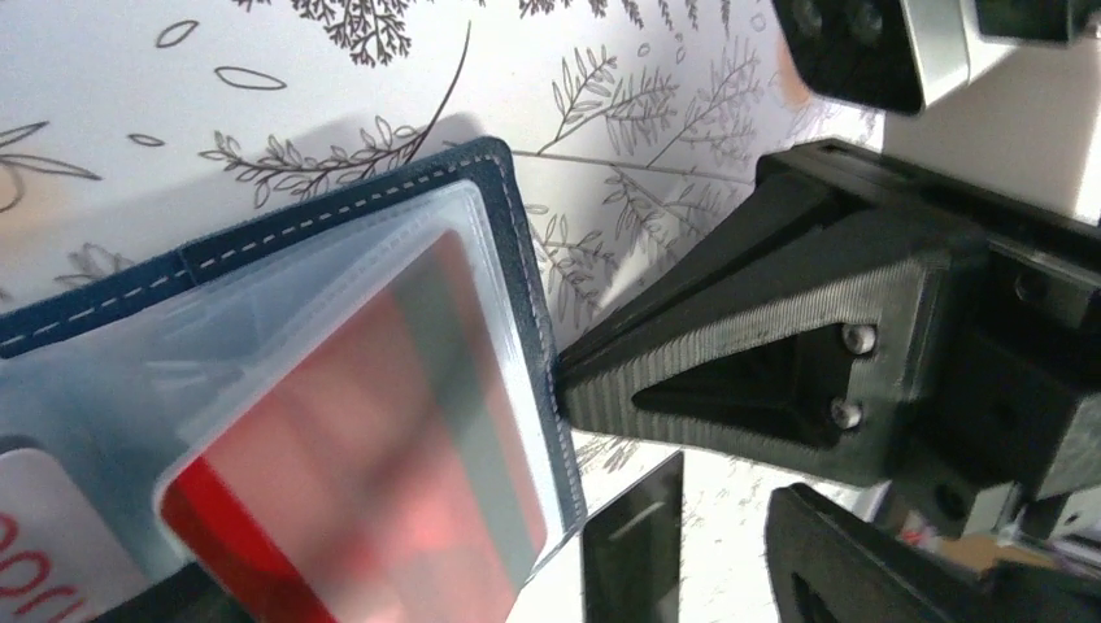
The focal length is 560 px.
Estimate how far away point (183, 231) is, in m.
0.08
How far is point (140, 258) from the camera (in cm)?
7.4
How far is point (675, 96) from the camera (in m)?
0.15
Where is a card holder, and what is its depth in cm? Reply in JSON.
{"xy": [357, 301], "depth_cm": 8.6}
